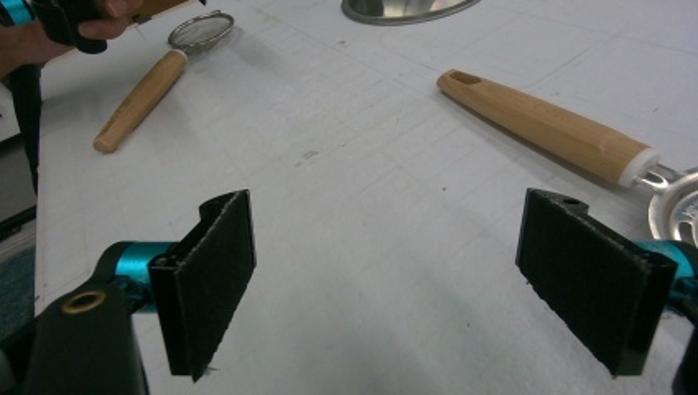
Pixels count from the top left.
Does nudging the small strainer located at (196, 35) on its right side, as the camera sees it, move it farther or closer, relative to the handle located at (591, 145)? Farther
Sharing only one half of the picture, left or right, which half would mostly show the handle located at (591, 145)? Right
